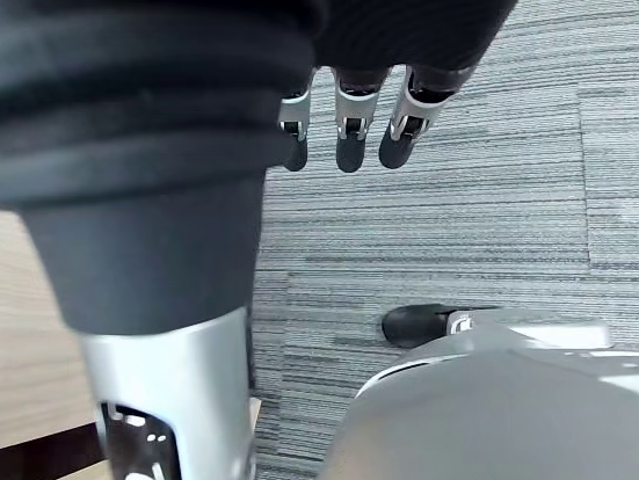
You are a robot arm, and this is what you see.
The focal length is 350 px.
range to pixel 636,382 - 11.3 cm.
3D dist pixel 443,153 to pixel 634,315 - 37.7 cm.
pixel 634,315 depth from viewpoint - 53.1 cm.
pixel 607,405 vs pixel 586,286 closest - Pixel 607,405.
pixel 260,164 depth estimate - 6.0 cm.
